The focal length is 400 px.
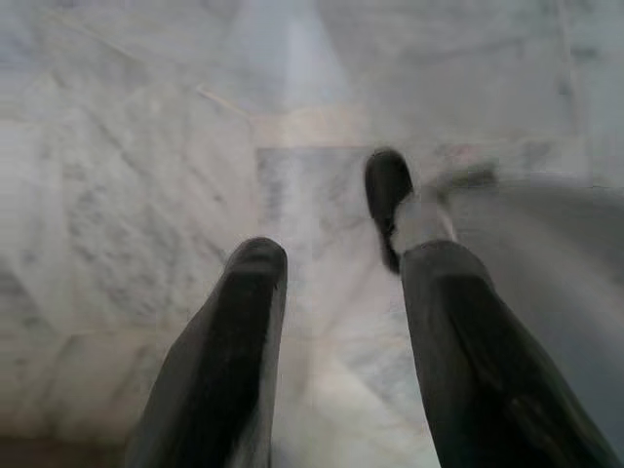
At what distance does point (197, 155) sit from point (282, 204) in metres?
0.15

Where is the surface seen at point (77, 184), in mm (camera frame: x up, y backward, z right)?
(77, -628, -382)

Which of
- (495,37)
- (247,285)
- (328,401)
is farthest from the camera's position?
(328,401)

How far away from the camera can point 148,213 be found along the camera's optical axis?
0.63m

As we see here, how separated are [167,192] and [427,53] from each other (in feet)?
1.46

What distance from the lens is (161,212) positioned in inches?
24.88

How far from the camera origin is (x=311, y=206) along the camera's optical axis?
2.017 feet

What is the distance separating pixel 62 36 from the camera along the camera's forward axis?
58.4cm

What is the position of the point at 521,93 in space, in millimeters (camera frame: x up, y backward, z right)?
(202, -567, 296)

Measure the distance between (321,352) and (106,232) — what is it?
15.94 inches

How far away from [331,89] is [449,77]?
170mm

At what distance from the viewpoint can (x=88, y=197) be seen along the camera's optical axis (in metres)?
0.63

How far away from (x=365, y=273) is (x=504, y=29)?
0.41 meters

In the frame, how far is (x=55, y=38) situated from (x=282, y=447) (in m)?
0.76

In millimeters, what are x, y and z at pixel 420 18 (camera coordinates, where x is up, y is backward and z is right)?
(303, -553, 147)

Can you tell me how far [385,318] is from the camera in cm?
64.3

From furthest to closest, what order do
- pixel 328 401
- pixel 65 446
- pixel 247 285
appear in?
1. pixel 65 446
2. pixel 328 401
3. pixel 247 285

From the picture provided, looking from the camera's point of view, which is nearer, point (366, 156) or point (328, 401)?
point (366, 156)

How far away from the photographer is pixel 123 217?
0.64 metres

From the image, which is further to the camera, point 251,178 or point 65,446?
point 65,446

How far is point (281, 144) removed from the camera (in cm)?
59.9

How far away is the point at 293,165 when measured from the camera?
23.77 inches

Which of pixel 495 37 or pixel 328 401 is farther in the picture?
pixel 328 401
